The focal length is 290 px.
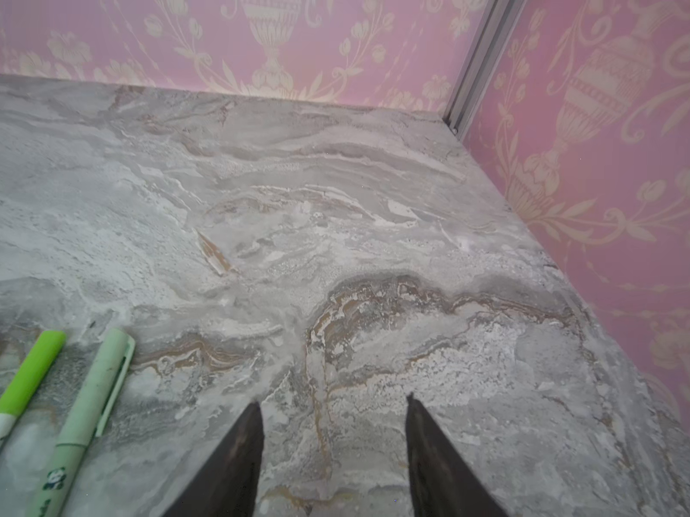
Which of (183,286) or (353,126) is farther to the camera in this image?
(353,126)

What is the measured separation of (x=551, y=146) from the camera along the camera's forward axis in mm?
370

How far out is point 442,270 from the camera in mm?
262

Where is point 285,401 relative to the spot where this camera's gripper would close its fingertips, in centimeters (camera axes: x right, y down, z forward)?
(-3.0, 3.1, 7.7)

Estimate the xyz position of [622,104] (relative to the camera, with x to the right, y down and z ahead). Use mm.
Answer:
(274, -144, 297)

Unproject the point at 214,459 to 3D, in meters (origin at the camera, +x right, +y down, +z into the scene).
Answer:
(-0.031, 0.045, 0.069)

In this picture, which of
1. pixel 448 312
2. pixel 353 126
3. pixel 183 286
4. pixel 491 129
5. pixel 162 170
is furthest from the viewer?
pixel 491 129

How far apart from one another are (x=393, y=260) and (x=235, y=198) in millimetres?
162

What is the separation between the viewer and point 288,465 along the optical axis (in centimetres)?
15.3

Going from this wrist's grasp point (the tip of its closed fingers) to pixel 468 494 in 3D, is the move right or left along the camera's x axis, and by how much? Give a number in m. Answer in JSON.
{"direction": "right", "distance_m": 0.031}

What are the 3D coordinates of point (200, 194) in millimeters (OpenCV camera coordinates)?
(-141, -58, 274)

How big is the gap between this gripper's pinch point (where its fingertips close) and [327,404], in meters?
0.087

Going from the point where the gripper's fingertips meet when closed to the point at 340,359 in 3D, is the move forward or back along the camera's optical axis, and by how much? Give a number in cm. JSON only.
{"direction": "forward", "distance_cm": 9.9}

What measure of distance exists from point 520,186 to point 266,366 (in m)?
0.405

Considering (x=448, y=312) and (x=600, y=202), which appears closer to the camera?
(x=448, y=312)

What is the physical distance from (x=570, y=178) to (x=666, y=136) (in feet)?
0.281

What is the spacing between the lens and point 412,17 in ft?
1.385

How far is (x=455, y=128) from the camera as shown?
1.699 feet

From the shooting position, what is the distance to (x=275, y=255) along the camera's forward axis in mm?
242

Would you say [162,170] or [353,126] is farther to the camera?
[353,126]

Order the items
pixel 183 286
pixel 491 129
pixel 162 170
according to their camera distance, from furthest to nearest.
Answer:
pixel 491 129 → pixel 162 170 → pixel 183 286

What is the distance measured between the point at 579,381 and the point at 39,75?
716 mm

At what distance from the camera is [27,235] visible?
21.2 centimetres

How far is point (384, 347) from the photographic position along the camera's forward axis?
0.676 feet

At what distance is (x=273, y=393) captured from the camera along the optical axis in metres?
0.174

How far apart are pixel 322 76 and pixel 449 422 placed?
47.1cm

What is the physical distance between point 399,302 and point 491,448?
100 mm
